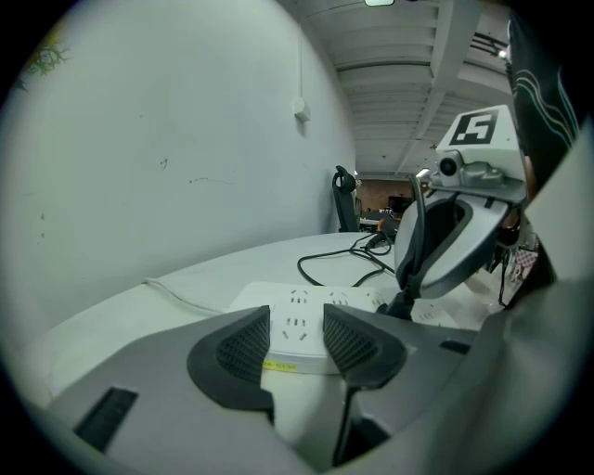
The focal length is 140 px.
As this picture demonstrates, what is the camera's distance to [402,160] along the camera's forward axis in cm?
315.8

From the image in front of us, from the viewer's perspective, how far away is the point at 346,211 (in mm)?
867

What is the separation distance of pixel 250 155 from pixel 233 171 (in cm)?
8.4

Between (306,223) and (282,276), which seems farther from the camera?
(306,223)

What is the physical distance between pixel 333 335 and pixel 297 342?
3.0cm

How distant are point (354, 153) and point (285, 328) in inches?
102.18

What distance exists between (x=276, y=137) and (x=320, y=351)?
1.962 ft

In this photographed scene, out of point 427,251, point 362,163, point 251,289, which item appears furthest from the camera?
point 362,163

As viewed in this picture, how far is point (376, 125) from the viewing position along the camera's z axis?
88.02 inches

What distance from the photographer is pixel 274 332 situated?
3.90 inches

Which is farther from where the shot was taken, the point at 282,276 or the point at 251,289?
the point at 282,276

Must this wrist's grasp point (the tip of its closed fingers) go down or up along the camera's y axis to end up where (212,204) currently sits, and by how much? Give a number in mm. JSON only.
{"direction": "up", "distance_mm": 132}

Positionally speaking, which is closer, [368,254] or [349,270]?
[349,270]

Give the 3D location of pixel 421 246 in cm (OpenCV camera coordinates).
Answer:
(8.6, 0.6, 7.9)

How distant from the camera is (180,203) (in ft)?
0.77

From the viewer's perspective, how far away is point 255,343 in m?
0.08

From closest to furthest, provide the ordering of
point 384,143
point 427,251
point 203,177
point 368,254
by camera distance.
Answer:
point 427,251 < point 203,177 < point 368,254 < point 384,143

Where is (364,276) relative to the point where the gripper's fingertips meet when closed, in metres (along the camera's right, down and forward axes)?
(0.109, 0.018, 0.121)

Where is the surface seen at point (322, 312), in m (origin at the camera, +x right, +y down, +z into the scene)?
(0.022, 0.067, 0.115)

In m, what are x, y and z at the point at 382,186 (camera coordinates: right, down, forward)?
(2.452, -1.491, 3.574)

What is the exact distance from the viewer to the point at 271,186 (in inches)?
18.76

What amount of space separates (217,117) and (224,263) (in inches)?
14.26

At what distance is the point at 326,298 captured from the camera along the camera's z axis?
128 mm

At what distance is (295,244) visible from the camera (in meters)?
0.43

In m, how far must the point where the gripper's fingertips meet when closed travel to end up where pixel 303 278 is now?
0.12

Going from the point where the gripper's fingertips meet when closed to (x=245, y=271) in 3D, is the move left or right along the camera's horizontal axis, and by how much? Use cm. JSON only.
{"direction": "left", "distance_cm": 10.8}

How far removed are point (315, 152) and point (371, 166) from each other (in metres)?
3.82
